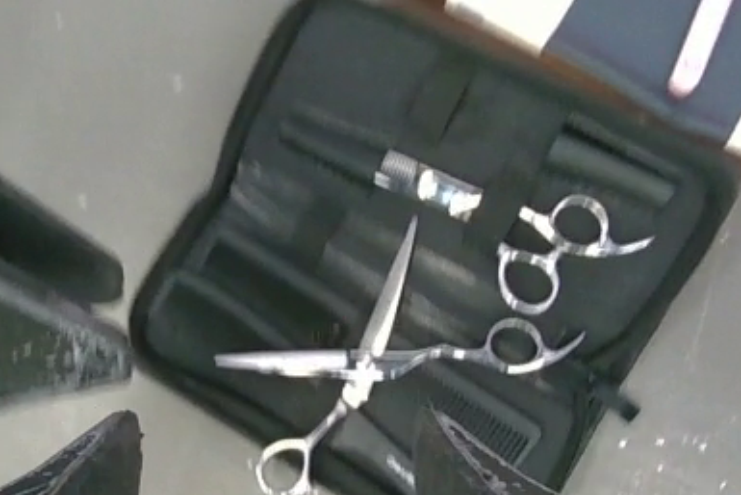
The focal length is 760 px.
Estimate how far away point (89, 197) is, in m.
0.412
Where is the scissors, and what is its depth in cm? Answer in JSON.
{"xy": [601, 247], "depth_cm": 33.0}
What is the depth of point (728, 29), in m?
0.335
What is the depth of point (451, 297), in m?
0.352
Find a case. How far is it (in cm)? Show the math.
Position in the image: (278, 262)
Endpoints: (322, 482), (531, 65)
Span in the image = sqrt((531 - 322)**2 + (482 - 65)**2) = 466 px
Actual span ~ 21.7 cm
Depth = focal length * actual span / span in the image = 760 * 21.7 / 466 = 35.4 cm
